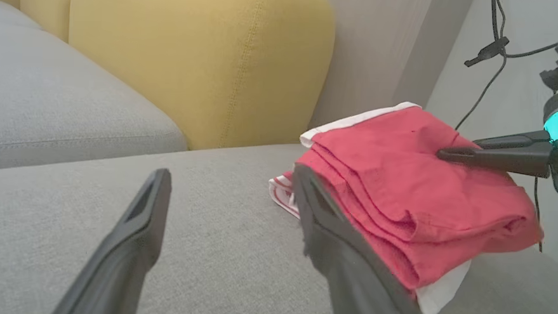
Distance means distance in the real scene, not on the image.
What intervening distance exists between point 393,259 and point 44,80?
2.097 feet

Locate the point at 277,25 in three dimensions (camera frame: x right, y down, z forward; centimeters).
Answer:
(-0.4, -24.8, 58.5)

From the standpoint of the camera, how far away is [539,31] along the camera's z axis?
0.774 metres

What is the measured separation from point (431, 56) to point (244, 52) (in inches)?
18.60

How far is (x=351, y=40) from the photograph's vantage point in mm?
761

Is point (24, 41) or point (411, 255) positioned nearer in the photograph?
point (411, 255)

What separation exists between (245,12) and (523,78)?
670mm

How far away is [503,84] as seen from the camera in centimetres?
81.9

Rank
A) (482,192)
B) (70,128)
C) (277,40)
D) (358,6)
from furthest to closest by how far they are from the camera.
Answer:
(358,6)
(277,40)
(70,128)
(482,192)

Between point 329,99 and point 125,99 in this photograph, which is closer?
point 125,99

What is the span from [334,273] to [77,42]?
1.392 metres

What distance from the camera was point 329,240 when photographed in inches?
3.17

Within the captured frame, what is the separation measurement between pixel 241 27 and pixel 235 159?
0.277m

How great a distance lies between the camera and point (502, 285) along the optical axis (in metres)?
0.357

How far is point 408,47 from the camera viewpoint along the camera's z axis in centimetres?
68.6

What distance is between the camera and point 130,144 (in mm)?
508

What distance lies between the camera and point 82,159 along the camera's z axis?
1.454 feet

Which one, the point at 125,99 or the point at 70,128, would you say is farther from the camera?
the point at 125,99

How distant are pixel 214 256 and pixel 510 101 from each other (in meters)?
0.858

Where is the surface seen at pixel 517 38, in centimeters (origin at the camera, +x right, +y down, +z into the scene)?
(56.1, -28.2, 80.1)

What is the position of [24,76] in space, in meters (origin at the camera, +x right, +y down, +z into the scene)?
(-0.478, -0.153, 0.512)

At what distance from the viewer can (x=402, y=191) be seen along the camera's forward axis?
11.23 inches

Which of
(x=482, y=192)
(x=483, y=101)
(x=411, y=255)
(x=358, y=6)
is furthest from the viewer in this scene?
(x=483, y=101)
